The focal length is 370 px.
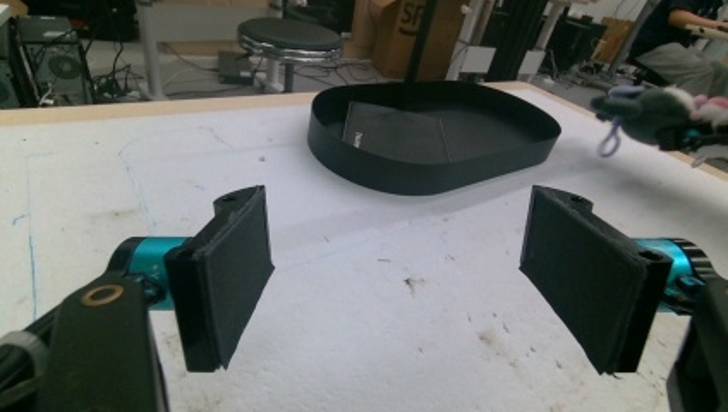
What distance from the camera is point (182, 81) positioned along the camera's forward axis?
188.3 centimetres

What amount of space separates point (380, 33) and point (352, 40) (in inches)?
8.57

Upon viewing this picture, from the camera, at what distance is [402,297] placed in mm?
209

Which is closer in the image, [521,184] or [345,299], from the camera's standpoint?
[345,299]

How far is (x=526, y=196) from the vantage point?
33.1cm

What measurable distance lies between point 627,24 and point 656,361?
4255mm

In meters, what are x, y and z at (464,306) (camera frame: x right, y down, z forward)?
(0.057, 0.057, 0.213)

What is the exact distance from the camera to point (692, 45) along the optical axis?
2.526m

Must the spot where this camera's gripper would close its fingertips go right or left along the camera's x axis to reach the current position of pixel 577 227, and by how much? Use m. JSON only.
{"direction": "right", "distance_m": 0.039}

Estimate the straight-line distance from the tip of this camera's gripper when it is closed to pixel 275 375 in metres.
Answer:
0.094

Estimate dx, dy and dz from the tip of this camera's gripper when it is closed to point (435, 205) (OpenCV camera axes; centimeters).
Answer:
(4.6, -0.8, 17.7)

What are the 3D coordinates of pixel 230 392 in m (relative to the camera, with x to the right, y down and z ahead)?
(-0.055, 0.076, 0.152)

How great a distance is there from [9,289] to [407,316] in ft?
0.621

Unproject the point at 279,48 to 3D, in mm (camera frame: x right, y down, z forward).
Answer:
(-233, -430, 1016)

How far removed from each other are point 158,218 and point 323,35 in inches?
42.24

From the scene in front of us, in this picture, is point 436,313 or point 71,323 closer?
point 71,323

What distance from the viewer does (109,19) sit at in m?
2.024

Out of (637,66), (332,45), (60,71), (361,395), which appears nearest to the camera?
(361,395)

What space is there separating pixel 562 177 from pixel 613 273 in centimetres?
34.1

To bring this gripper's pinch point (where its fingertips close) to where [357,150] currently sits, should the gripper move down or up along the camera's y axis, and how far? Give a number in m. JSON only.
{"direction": "up", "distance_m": 0.049}

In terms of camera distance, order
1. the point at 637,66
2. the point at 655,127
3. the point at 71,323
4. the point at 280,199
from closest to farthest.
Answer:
the point at 71,323 < the point at 280,199 < the point at 655,127 < the point at 637,66

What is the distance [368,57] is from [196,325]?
2962 millimetres

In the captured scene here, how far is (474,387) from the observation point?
17.4cm

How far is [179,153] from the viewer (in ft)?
0.927

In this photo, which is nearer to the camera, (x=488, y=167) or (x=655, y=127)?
(x=488, y=167)

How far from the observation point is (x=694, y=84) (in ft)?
7.828

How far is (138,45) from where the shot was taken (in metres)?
2.114
